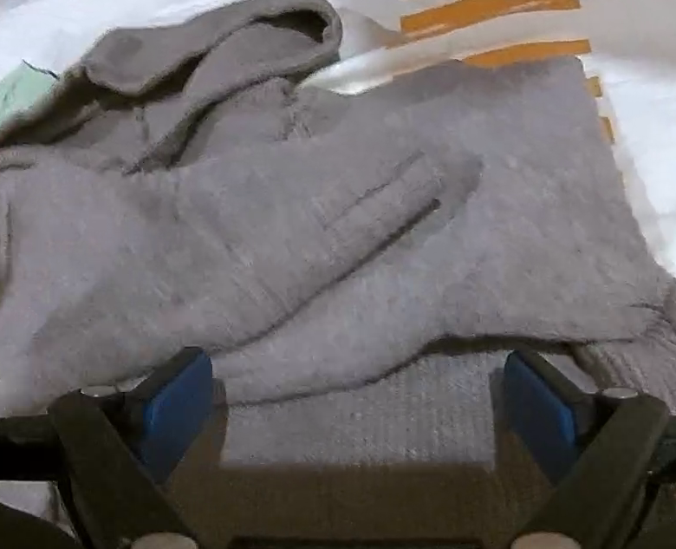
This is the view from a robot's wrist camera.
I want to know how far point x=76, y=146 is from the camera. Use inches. 12.9
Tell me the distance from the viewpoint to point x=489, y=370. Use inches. 6.4
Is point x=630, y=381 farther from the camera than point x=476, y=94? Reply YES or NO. NO
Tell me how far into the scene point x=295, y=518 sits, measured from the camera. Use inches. 5.9
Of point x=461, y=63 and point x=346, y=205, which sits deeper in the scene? point x=461, y=63
